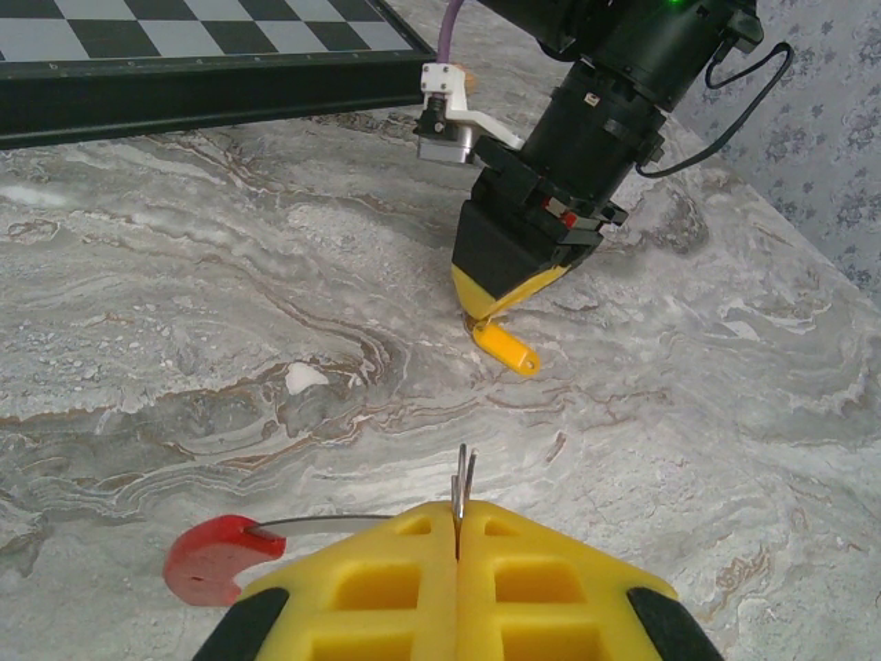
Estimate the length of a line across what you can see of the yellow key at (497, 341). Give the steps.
Physical size ≈ 5.1 cm
Endpoints: (473, 325), (539, 371)
Size in the image = √((539 - 473)² + (371 - 325)²) = 80 px
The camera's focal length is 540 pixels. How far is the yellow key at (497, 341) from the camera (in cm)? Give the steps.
Depth = focal length · physical size / size in the image = 540 · 5.1 / 80 = 34.4 cm
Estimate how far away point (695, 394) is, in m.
0.382
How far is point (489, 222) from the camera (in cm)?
29.5
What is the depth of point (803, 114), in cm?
63.9
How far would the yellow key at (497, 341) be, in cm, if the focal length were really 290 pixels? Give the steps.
Depth = focal length · physical size / size in the image = 290 · 5.1 / 80 = 18.5 cm
